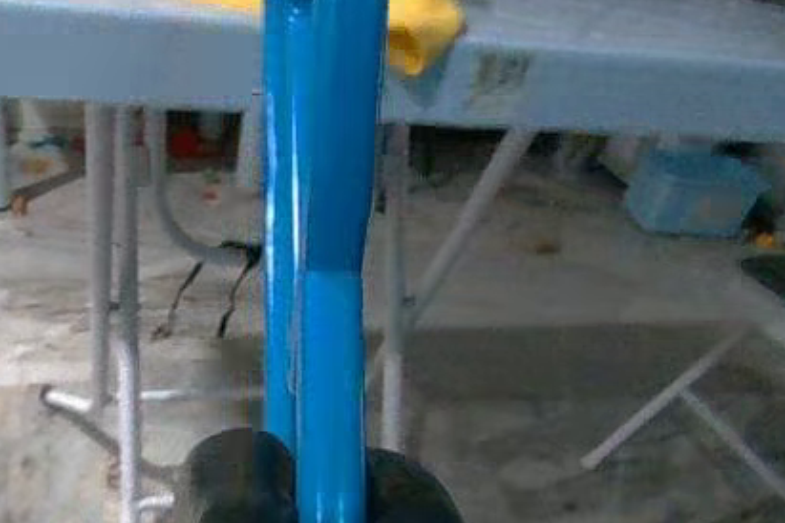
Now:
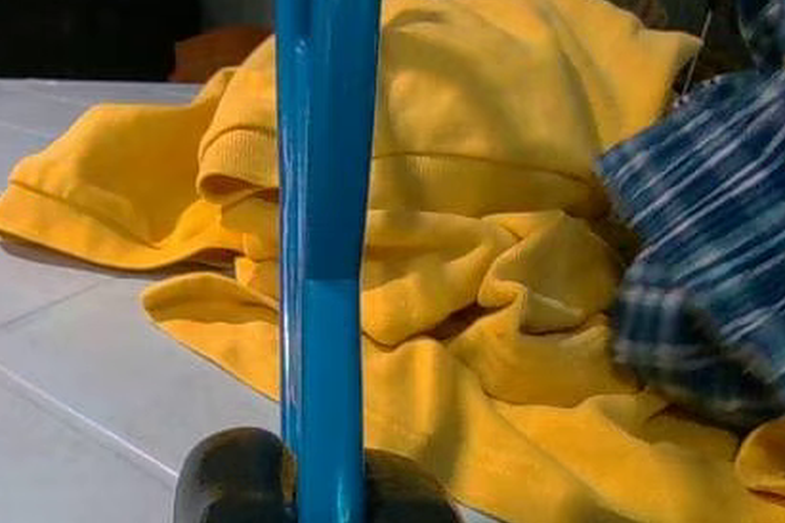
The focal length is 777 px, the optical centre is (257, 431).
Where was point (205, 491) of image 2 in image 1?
on the gripper
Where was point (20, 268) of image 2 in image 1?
out of view
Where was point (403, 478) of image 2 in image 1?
on the gripper
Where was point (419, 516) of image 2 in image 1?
on the gripper
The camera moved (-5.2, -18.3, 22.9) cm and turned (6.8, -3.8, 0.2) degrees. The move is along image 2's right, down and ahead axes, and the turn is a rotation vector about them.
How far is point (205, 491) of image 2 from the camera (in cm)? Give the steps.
In image 1: it moves with the camera, so can't triangulate
Estimated depth ≈ 8.0 cm
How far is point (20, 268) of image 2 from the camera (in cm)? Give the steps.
In image 1: out of view, so can't triangulate
Estimated depth ≈ 31.6 cm
